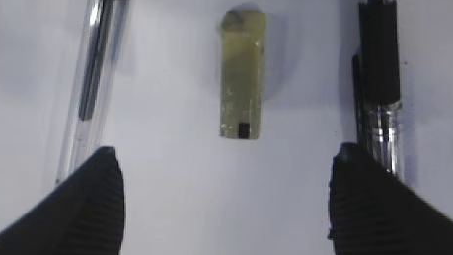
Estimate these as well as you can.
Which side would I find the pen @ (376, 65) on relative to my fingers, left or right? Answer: Right
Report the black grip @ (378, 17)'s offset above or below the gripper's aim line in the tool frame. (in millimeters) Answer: 28 mm up
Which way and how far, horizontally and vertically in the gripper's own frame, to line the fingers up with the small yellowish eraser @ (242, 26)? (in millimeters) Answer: 6 mm right, 26 mm up
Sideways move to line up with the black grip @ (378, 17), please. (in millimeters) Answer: 44 mm right
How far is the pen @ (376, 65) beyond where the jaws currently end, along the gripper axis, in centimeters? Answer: ~2.5 cm
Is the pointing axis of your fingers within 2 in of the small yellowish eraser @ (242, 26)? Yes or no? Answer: Yes
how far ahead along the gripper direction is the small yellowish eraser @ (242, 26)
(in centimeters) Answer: ~2.4 cm
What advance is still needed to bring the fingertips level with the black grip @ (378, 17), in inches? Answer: ~1.1 in
